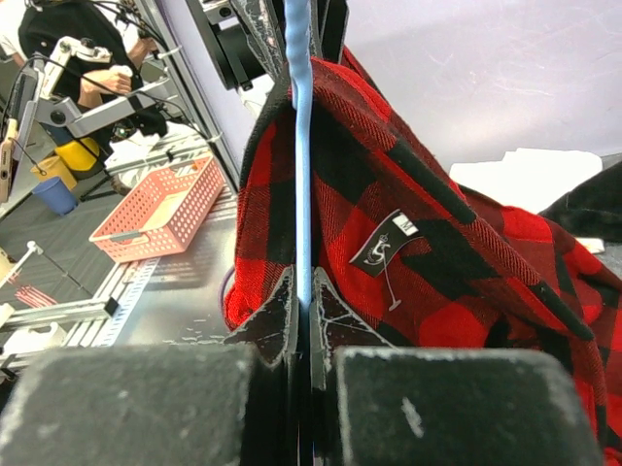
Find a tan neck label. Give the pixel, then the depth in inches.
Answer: tan neck label not found
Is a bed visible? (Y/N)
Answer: N
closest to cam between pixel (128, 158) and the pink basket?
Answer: the pink basket
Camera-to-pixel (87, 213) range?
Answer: 124 inches
